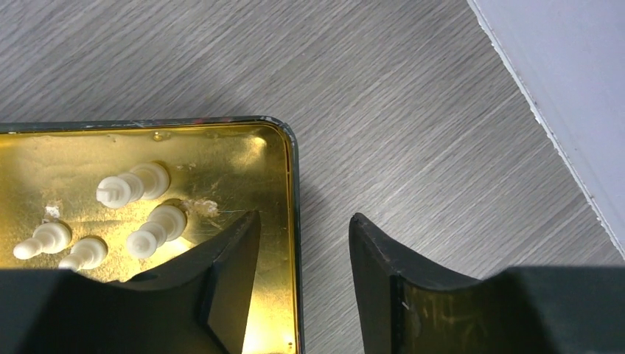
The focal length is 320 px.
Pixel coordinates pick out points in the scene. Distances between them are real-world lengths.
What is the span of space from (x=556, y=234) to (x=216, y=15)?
24.6 centimetres

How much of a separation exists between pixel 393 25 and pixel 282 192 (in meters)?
0.113

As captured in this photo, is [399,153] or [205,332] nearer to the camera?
[205,332]

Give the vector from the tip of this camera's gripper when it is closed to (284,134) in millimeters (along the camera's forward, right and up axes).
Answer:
(17, -9, 42)

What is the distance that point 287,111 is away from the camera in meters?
0.176

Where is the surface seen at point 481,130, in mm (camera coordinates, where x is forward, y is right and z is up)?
(191, 104, 30)

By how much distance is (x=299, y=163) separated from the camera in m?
0.180

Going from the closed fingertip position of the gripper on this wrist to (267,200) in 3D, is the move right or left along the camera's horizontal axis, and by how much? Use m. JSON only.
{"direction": "left", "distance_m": 0.019}

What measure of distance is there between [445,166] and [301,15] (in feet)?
0.391

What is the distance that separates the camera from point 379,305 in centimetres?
8.5

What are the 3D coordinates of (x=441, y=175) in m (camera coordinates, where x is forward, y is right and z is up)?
(0.191, 0.080, 0.003)

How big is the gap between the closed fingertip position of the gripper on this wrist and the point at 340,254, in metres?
0.051

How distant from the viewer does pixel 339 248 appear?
0.188m

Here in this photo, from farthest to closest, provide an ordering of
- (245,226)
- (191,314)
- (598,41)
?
(598,41) > (245,226) > (191,314)

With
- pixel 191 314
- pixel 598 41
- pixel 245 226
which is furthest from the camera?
pixel 598 41

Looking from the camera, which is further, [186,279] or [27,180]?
[27,180]

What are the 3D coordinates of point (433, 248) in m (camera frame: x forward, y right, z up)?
(0.195, 0.076, -0.041)

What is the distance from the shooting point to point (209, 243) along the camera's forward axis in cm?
10.1

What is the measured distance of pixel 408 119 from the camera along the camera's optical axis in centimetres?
18.5

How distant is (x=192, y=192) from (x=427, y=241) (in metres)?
0.139

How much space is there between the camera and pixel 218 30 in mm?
167

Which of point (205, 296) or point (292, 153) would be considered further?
point (292, 153)

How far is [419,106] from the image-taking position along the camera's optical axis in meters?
0.185

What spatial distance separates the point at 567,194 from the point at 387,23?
0.520ft

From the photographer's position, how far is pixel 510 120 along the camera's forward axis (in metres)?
0.193

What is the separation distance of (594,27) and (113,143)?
0.796 ft

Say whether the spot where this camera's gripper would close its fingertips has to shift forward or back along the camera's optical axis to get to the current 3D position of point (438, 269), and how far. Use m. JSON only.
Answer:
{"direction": "back", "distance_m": 0.070}
